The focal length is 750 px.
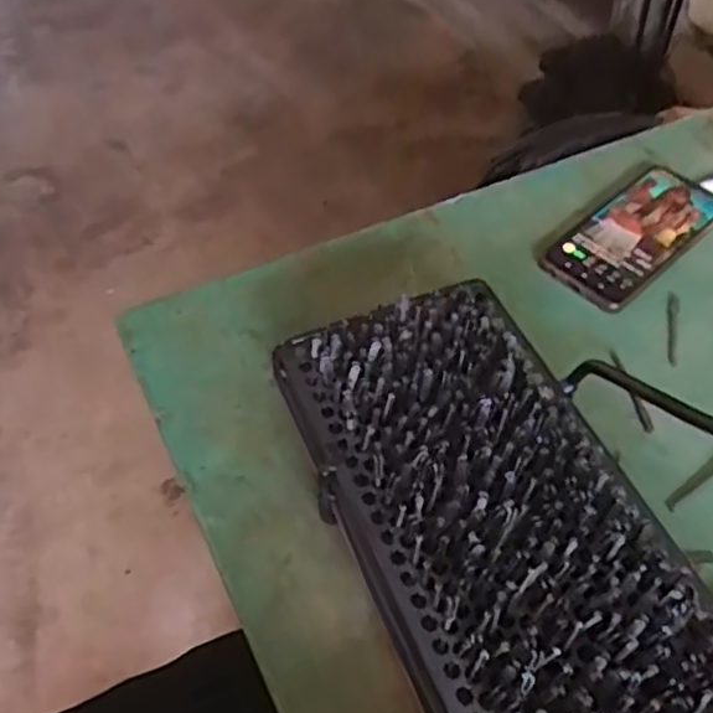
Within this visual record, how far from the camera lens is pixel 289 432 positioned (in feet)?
1.585

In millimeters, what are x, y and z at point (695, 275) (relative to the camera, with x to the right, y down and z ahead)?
(263, -62, 587)

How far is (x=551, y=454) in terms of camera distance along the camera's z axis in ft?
1.274

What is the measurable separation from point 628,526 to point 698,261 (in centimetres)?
30.9

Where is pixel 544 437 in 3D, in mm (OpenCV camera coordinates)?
(99, 42, 393)

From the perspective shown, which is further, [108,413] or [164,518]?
[108,413]

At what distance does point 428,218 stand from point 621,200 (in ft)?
0.537

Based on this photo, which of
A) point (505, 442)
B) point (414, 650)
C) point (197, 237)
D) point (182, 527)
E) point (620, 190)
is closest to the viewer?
point (414, 650)

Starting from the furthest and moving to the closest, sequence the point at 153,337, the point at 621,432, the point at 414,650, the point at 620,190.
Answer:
the point at 620,190 → the point at 153,337 → the point at 621,432 → the point at 414,650

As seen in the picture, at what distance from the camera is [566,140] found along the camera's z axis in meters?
0.680

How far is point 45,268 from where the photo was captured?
4.911 feet

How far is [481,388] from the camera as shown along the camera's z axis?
0.417m

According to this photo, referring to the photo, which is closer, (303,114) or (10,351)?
(10,351)

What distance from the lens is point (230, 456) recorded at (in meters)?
0.478

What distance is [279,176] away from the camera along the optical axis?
1577 millimetres

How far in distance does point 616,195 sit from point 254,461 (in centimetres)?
38.5

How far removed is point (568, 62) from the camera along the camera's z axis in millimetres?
1442

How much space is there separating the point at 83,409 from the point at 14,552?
259 mm

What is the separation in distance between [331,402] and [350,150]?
4.237 ft

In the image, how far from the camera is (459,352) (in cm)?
43.3

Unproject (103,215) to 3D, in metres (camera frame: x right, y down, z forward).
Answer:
(-0.498, -0.278, 1.479)

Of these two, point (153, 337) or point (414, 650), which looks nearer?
point (414, 650)

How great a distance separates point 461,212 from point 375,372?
0.256m
